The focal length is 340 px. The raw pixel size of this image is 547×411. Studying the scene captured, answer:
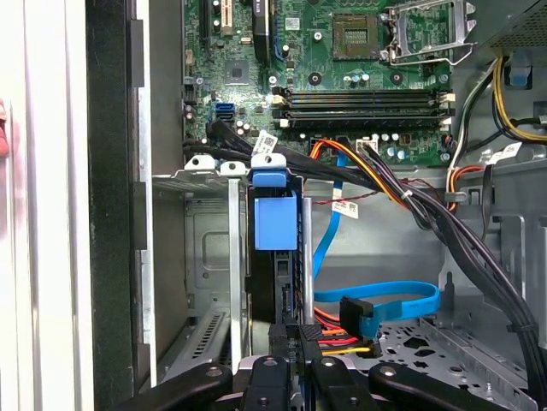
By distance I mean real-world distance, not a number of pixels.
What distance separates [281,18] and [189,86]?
106 millimetres

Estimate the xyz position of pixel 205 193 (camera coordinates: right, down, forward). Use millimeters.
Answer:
(-62, -15, 321)

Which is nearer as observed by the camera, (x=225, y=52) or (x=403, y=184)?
(x=403, y=184)

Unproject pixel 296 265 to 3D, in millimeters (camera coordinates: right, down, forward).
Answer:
(13, 30, 179)

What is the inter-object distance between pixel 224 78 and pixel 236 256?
201mm

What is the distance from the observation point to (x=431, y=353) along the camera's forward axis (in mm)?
261

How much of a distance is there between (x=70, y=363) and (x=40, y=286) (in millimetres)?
81

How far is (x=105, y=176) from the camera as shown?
15.3 centimetres

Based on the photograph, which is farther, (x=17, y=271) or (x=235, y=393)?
(x=17, y=271)

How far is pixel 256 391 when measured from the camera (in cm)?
9.5

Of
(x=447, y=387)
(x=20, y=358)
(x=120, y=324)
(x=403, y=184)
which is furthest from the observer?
(x=20, y=358)

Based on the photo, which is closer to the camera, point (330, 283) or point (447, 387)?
point (447, 387)

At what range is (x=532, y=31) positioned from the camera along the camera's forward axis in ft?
0.850

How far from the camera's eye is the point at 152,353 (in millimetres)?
161

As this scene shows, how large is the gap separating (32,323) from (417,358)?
354 mm

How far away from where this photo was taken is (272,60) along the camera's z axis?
312 millimetres

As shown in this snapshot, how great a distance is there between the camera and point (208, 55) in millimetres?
310

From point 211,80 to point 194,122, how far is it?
43 mm

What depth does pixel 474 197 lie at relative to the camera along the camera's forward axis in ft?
0.879

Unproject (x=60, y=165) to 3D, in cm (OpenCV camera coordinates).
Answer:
(-20.8, -4.3, 33.0)

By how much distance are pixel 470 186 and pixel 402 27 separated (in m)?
0.156

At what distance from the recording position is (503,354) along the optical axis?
24.9cm

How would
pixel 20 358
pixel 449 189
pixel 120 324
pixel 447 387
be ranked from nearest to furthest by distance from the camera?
pixel 447 387, pixel 120 324, pixel 449 189, pixel 20 358
